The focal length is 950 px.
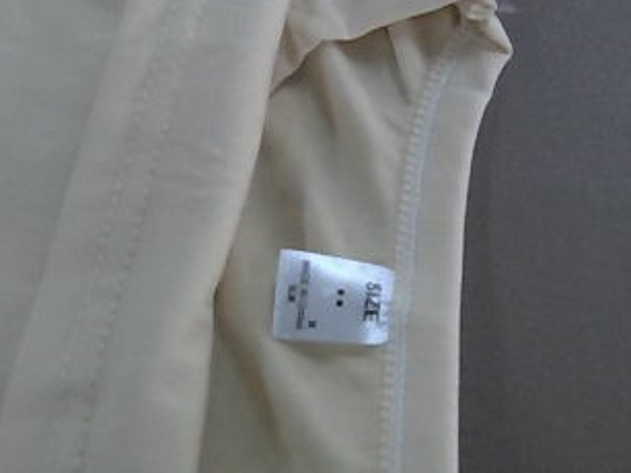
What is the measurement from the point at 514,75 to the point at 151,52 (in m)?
0.090

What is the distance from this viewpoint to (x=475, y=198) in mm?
225

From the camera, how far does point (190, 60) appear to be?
20.8cm

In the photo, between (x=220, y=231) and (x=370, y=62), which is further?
(x=370, y=62)

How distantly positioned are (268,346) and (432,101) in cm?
7.2

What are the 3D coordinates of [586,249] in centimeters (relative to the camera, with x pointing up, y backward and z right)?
(-0.3, -22.0, 6.3)

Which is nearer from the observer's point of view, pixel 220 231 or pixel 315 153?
pixel 220 231

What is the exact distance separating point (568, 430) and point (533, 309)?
0.093 ft

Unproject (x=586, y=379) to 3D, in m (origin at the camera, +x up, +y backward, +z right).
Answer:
(-0.032, -0.208, 0.060)

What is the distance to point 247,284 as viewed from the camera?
0.211 metres

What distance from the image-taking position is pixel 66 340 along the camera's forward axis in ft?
0.607

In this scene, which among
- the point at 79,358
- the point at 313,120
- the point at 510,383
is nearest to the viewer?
the point at 79,358

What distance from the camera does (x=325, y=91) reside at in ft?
0.768

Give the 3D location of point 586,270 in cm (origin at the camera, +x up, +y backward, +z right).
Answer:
(-0.8, -21.8, 6.3)

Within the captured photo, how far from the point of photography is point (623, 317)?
21.3 centimetres

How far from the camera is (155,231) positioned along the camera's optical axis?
0.192m

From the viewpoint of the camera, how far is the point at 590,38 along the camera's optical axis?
24.2 centimetres

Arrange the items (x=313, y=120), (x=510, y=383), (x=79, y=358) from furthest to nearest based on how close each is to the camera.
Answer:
(x=313, y=120)
(x=510, y=383)
(x=79, y=358)

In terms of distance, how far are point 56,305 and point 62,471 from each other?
3.3 centimetres

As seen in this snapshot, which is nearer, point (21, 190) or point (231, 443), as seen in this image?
point (231, 443)

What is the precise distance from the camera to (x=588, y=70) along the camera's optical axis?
0.780 feet

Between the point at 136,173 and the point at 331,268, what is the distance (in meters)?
0.046

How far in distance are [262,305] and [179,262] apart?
26 mm
